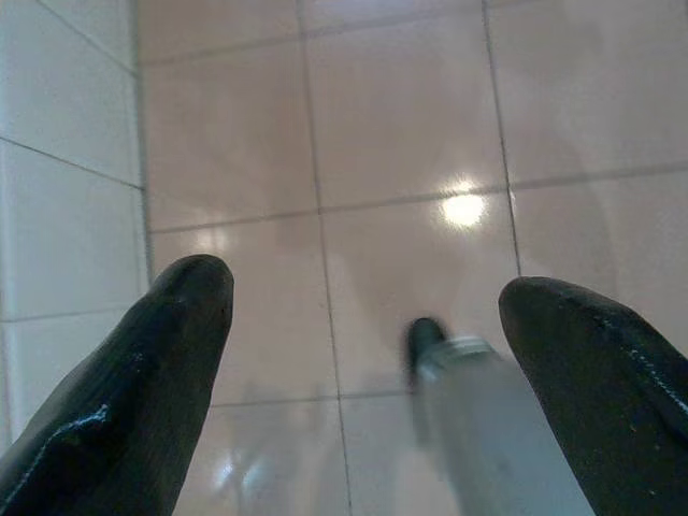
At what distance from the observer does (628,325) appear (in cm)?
7.0

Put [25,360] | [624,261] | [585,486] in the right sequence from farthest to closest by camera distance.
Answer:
[624,261], [25,360], [585,486]

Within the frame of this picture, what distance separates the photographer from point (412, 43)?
26.77 inches

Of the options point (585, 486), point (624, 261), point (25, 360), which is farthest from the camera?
point (624, 261)

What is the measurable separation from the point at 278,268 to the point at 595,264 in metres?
0.466

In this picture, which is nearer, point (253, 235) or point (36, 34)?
point (36, 34)

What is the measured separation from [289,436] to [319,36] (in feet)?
2.067

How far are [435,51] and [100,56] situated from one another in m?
0.496

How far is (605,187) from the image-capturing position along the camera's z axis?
635 mm

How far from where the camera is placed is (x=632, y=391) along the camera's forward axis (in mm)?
63

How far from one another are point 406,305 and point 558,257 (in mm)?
231

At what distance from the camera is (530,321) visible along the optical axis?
93mm

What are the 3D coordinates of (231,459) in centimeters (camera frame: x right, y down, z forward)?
(-17.9, 31.2, 67.4)

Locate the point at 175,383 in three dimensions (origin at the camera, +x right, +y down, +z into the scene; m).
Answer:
(-0.027, 0.020, 0.069)

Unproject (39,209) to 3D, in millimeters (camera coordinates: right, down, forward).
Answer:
(-348, -54, 493)

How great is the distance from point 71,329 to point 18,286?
0.317ft

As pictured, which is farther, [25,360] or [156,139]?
[156,139]

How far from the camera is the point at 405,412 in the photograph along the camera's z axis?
64.6 centimetres

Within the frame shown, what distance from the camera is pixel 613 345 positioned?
6.9cm

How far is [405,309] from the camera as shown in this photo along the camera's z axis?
656 millimetres

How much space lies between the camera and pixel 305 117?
695 mm

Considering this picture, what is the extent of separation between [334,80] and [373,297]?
1.137 ft

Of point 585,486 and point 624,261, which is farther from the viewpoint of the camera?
point 624,261
